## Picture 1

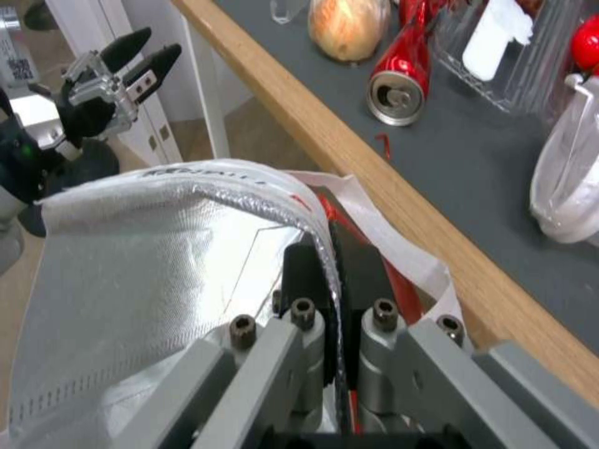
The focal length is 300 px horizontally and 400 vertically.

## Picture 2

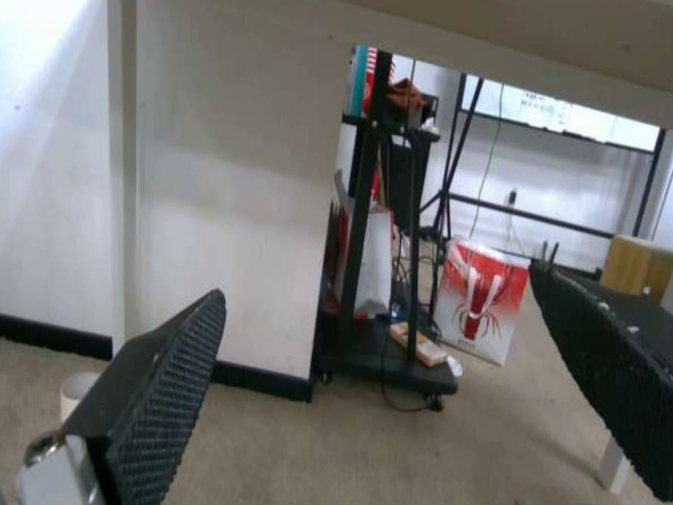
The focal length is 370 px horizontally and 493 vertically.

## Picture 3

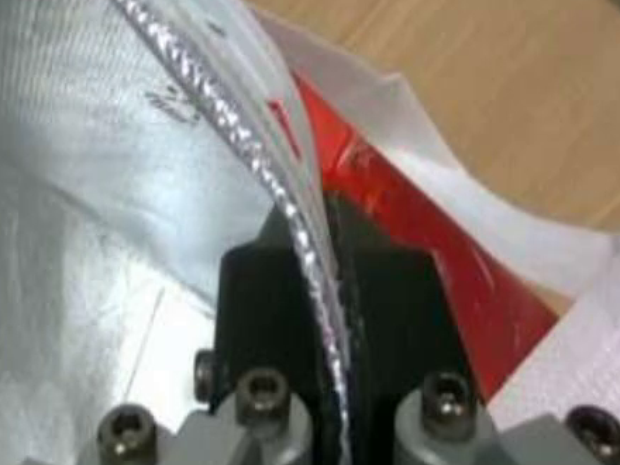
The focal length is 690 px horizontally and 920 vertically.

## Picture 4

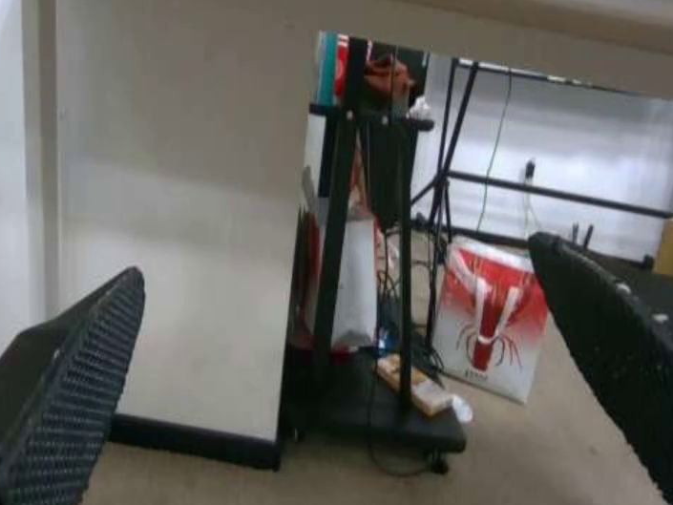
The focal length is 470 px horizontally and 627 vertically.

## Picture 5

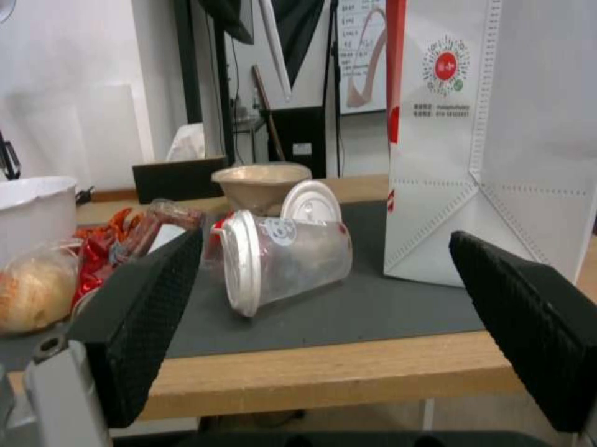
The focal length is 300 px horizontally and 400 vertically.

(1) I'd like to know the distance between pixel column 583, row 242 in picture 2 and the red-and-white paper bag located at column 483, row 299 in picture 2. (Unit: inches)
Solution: 87.7in
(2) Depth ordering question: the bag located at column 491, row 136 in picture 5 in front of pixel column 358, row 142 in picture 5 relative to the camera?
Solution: yes
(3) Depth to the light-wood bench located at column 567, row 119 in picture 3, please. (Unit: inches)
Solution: 15.6in
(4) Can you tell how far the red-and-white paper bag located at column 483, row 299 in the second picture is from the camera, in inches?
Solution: 52.3in
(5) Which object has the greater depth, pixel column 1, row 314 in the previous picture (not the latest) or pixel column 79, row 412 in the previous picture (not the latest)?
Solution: pixel column 1, row 314 in the previous picture (not the latest)
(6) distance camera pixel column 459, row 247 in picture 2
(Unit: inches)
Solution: 54.2in
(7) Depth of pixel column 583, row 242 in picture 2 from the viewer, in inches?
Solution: 116.6in
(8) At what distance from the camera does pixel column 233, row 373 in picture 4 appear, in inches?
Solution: 36.0in
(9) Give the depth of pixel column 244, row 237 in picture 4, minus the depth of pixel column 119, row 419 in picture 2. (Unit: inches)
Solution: 31.1in
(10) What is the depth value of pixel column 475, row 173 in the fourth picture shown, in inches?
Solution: 118.6in
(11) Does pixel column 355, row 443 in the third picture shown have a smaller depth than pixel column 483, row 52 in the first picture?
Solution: yes
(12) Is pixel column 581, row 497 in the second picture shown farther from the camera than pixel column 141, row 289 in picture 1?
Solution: yes
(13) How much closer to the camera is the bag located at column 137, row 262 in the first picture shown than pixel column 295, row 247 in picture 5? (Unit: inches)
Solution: 6.3in
